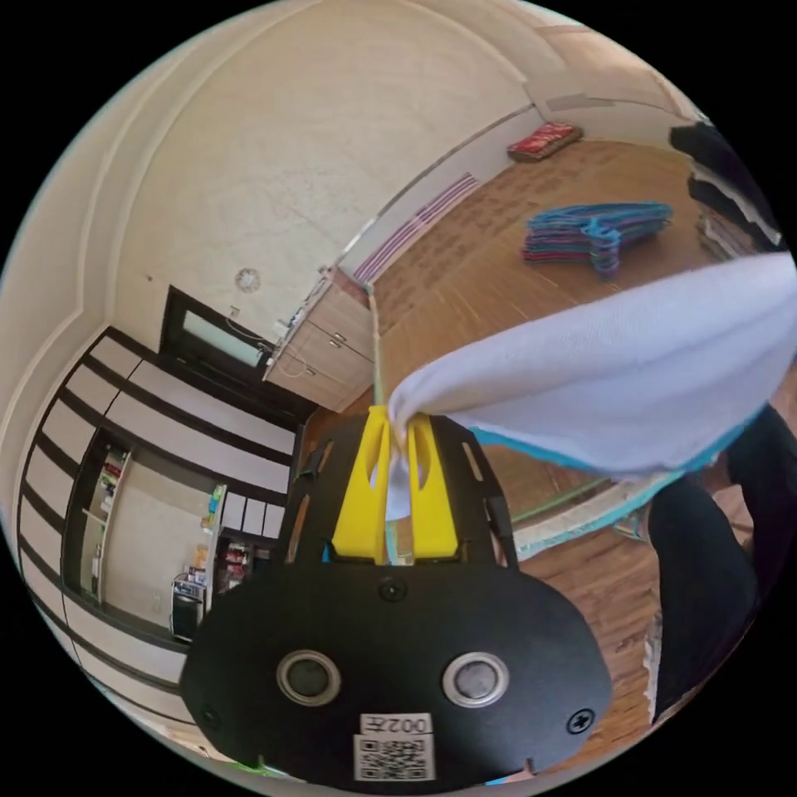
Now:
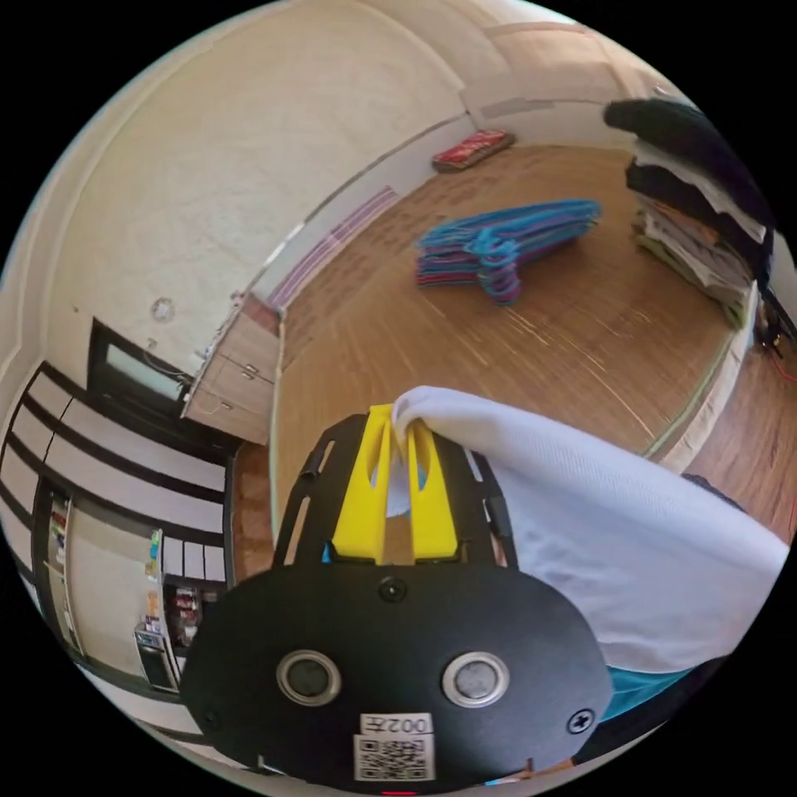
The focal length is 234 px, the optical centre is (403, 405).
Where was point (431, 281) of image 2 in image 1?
[540, 258]
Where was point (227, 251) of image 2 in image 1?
[315, 227]
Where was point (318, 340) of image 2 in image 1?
[422, 307]
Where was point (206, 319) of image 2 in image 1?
[292, 290]
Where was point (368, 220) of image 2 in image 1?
[452, 204]
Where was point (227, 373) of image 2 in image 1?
[314, 340]
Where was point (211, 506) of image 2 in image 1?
[278, 468]
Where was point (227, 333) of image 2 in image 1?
[318, 302]
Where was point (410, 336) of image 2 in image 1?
[526, 300]
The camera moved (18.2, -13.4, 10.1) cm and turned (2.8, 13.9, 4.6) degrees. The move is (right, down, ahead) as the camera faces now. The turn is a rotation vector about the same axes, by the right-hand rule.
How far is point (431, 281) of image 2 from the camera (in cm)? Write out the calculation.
Match in image 1: (540, 258)
Lens distortion: too large to triangulate
Depth by eye ≈ 67.7 cm
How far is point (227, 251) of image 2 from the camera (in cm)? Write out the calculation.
Match in image 1: (315, 227)
Lens distortion: too large to triangulate
Depth by eye ≈ 132.2 cm
